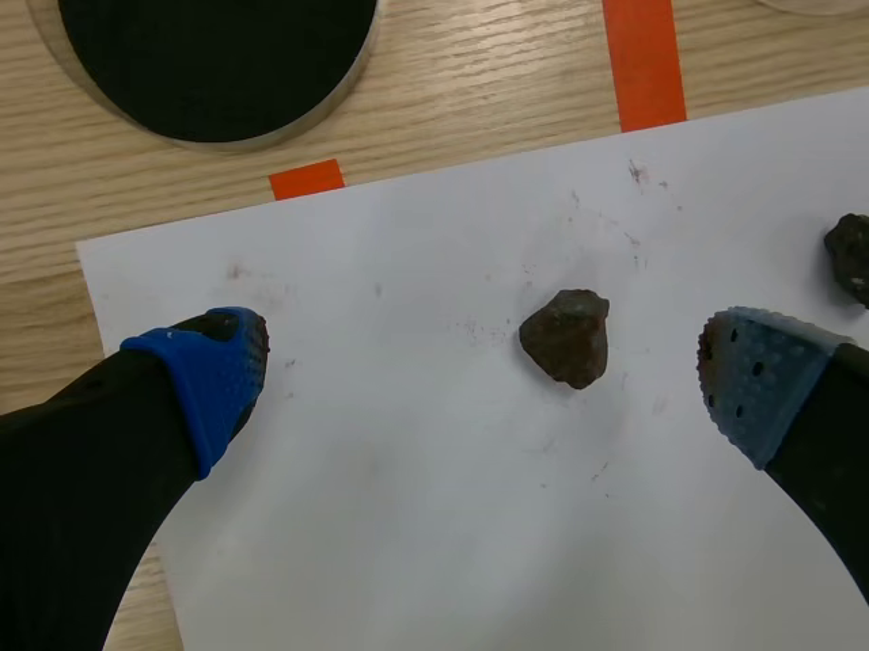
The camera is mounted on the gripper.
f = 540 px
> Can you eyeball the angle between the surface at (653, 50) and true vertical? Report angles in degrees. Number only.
90
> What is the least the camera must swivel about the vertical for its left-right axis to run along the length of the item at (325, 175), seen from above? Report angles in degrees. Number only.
12
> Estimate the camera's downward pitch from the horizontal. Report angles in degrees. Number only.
85
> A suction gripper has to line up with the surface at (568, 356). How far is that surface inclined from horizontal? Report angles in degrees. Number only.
38
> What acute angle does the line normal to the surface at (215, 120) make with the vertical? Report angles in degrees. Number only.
29
